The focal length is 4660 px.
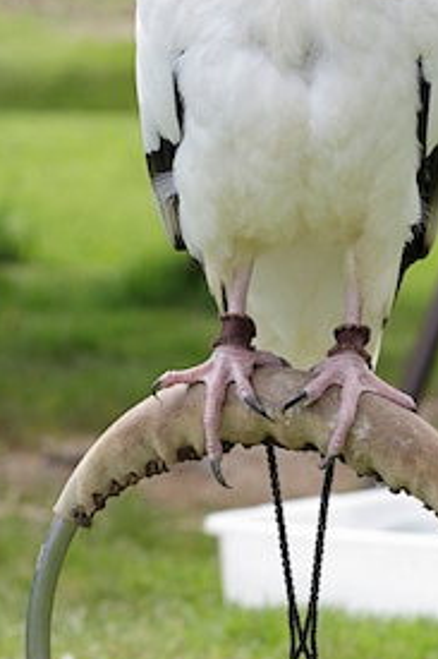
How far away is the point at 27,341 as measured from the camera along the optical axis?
19.0m

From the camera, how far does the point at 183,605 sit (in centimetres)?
1214

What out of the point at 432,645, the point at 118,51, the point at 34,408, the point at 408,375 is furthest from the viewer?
the point at 118,51

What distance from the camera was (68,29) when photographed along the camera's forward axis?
40.7 m

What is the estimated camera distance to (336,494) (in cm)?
1383

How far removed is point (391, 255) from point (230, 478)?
8482 mm

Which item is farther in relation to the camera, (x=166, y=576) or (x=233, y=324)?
(x=166, y=576)

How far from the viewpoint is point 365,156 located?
6617mm

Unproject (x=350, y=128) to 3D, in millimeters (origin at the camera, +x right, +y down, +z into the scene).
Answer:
(184, -281, 6508)

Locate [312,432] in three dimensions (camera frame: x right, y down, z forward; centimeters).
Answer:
(13, 14, 642)

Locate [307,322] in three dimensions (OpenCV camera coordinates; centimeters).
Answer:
(14, -1, 759)

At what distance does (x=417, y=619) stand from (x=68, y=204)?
16075mm

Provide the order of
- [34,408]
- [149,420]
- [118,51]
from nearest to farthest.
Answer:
[149,420], [34,408], [118,51]

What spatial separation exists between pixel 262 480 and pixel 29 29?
25.4 m

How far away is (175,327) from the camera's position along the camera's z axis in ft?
64.9

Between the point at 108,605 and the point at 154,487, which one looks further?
the point at 154,487

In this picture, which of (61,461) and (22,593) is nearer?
(22,593)

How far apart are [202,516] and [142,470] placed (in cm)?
831

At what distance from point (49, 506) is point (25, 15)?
27.2 m

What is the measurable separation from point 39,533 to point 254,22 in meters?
7.50

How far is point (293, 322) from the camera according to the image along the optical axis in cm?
760

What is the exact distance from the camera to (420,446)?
6128 mm

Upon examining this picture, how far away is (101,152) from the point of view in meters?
31.0
